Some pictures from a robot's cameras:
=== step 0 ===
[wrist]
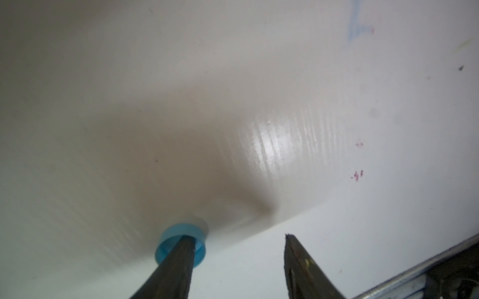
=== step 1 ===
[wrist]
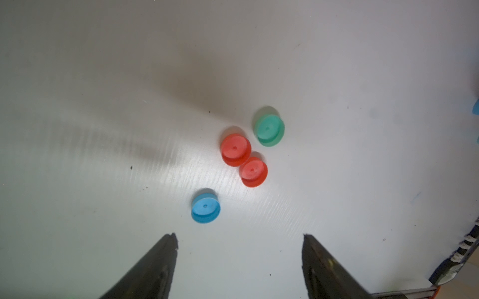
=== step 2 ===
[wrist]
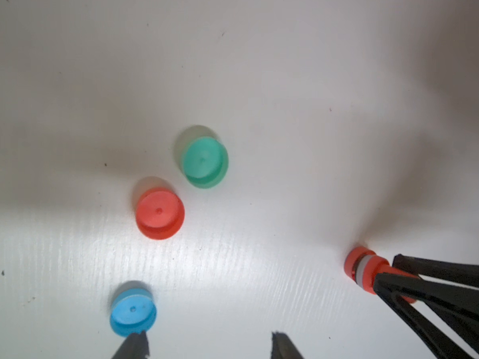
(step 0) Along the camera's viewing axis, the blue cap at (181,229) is 91 millimetres out.
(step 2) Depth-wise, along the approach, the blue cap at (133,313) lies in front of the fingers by 49 millimetres.
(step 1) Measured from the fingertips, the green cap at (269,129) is 89 millimetres away.
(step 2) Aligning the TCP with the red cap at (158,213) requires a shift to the left.
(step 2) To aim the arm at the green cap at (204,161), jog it 2 millimetres left and 36 millimetres up.
